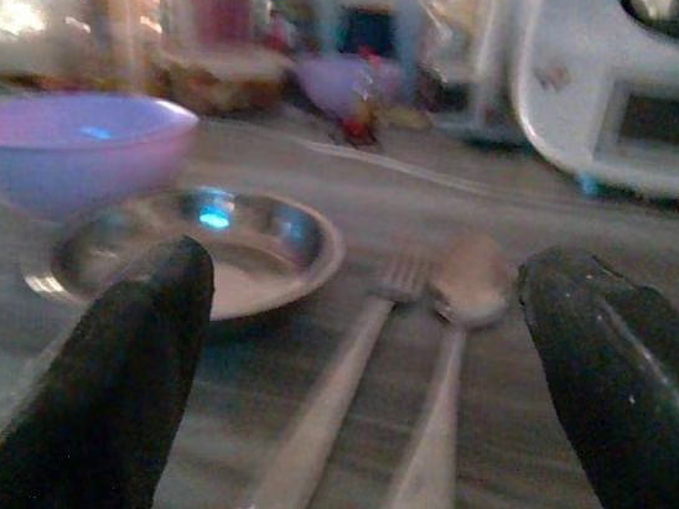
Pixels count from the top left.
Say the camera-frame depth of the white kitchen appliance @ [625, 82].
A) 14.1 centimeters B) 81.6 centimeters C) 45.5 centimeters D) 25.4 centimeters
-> C
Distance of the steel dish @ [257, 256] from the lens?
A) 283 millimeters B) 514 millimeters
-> A
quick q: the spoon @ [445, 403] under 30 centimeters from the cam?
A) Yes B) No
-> A
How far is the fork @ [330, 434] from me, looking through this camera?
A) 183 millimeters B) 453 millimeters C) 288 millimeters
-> A
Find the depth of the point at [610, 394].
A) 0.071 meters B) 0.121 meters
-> A
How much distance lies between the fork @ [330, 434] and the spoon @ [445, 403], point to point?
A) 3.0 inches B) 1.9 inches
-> B
